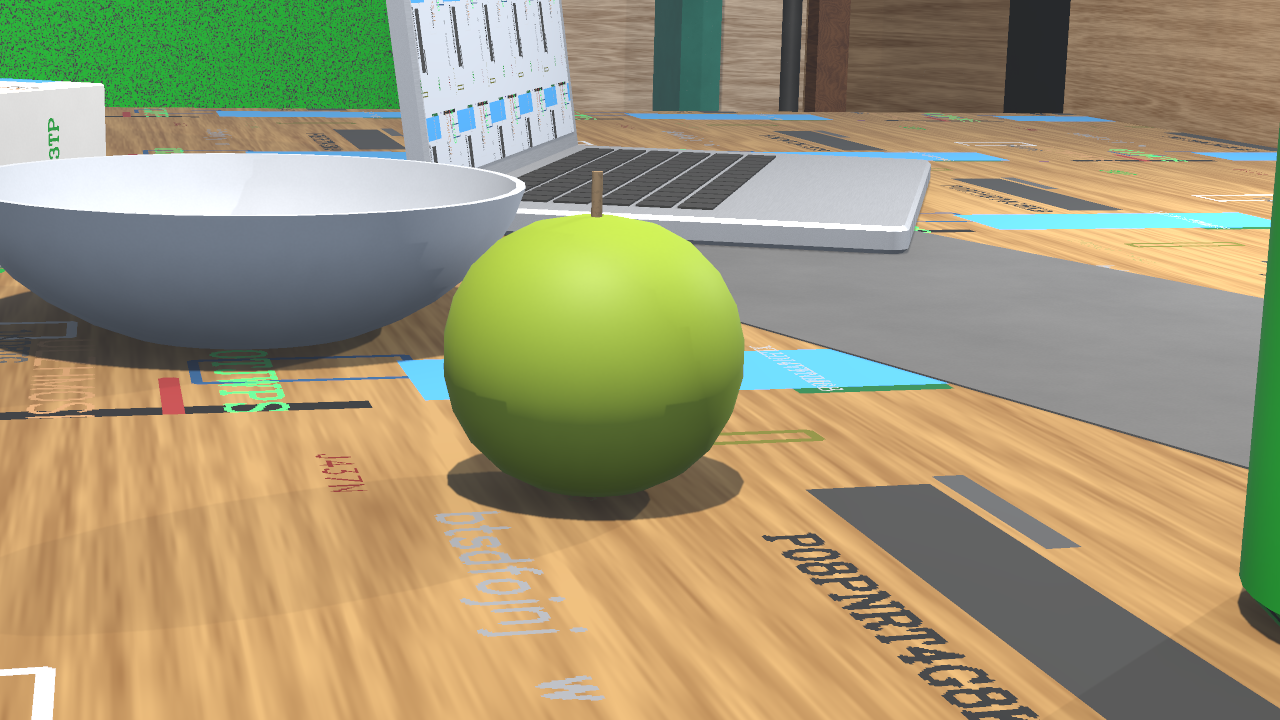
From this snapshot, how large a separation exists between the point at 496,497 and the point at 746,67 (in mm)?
2380

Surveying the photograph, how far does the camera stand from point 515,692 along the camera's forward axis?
325 millimetres

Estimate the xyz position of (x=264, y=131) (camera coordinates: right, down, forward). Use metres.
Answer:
(-0.259, -0.158, 1.353)

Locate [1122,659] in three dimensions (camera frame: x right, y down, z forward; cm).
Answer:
(8.6, 5.3, 34.8)

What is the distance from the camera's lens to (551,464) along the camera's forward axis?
0.423 meters

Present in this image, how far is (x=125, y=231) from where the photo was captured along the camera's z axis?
54.6cm

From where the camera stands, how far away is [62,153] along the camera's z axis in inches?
30.42

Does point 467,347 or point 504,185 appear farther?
point 504,185

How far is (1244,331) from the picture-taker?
675mm

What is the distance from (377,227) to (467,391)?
147 mm

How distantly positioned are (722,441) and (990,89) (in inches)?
114.03

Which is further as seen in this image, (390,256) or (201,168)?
(201,168)

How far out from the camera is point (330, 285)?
568 millimetres

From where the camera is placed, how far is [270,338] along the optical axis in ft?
1.933

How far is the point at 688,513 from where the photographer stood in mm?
434

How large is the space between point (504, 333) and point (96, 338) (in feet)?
0.790

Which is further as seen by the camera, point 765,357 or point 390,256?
point 765,357
